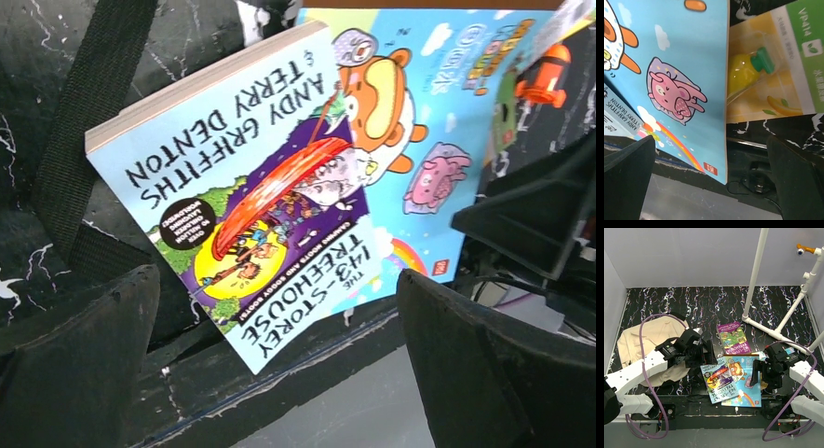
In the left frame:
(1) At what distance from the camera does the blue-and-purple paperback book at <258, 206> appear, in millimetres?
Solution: It's roughly 236 millimetres from the lens.
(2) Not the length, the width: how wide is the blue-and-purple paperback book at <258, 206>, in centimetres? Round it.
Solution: roughly 13 centimetres
